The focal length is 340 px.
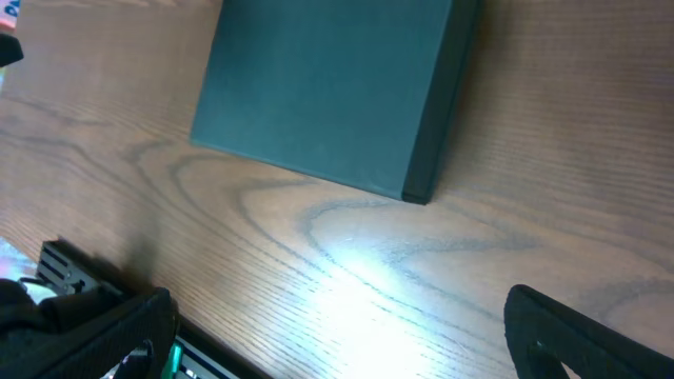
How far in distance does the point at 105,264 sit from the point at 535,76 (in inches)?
22.41

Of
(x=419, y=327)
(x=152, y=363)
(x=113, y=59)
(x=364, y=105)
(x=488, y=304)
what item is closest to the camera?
(x=152, y=363)

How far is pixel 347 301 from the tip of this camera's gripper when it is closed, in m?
0.228

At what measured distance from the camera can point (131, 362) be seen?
8.2cm

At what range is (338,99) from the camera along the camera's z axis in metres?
0.237

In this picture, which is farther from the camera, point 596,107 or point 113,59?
point 113,59

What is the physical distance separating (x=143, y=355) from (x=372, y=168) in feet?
0.540

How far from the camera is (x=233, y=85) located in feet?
0.932

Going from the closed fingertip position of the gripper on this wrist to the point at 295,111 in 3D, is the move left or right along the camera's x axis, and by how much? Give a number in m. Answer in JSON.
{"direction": "left", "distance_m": 0.028}

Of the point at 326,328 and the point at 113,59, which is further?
the point at 113,59

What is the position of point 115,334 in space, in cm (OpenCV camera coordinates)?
(-4.6, 3.1, 7.1)

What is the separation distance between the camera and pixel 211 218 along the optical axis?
0.398m

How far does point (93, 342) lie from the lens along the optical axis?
0.213 ft

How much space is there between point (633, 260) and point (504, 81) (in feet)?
0.496

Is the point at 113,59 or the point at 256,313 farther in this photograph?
the point at 113,59

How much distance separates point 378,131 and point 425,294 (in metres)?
0.145

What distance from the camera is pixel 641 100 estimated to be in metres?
0.225

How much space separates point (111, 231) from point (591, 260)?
560 mm

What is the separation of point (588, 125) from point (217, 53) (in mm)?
295

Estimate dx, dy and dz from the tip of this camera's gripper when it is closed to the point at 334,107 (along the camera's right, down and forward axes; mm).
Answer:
(1, -90, 143)

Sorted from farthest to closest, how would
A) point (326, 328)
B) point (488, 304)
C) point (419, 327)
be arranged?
1. point (326, 328)
2. point (419, 327)
3. point (488, 304)

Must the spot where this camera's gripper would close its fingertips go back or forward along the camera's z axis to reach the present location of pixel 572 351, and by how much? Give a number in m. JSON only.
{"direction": "back", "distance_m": 0.026}

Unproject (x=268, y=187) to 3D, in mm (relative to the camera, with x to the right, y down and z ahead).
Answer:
(-70, 0, 363)

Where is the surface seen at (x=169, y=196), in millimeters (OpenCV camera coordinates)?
(-211, 11, 436)

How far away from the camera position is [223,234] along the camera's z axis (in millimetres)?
387

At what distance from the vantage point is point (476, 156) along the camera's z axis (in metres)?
0.270

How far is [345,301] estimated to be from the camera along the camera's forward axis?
0.312 metres
